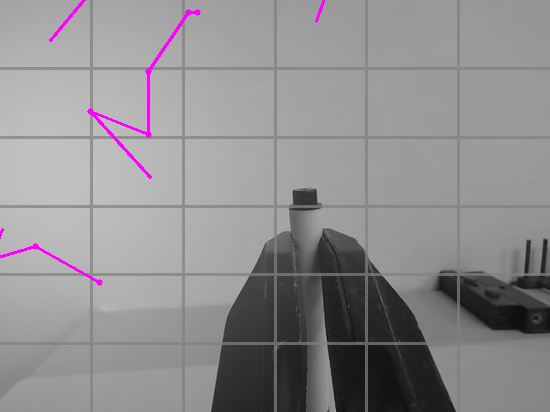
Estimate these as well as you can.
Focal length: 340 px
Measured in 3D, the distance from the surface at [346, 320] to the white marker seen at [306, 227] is 3.3cm.
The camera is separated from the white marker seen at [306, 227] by 9.2cm.
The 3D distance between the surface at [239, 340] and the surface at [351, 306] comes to 2.2cm.
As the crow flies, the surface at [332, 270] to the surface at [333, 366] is 2.0cm.
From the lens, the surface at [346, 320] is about 6.2cm away.
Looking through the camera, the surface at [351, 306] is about 6.4cm away.
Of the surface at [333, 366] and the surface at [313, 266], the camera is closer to the surface at [333, 366].
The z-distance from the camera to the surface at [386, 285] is 7.1cm.
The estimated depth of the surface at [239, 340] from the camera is 6.1cm.
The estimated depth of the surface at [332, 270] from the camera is 7.6cm.
